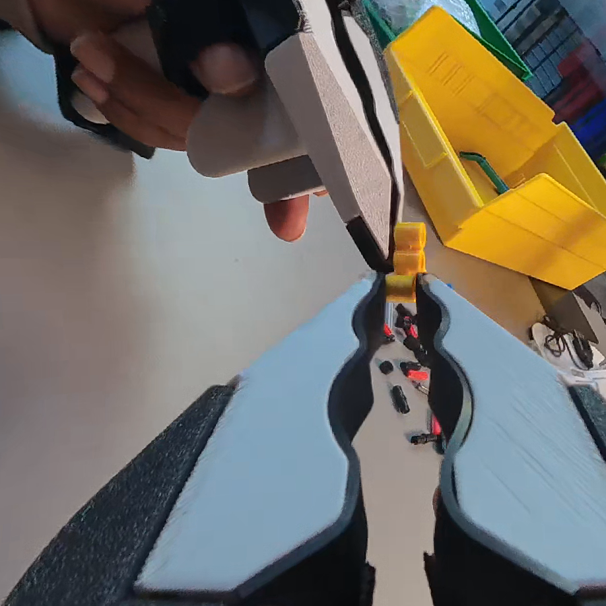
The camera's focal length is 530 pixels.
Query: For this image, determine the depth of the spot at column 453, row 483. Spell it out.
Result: Seventy-two millimetres
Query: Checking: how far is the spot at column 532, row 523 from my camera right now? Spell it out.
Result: Sixty-four millimetres
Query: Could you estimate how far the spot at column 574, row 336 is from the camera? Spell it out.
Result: Four hundred ninety-eight millimetres
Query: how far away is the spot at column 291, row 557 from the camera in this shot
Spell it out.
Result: Sixty-six millimetres
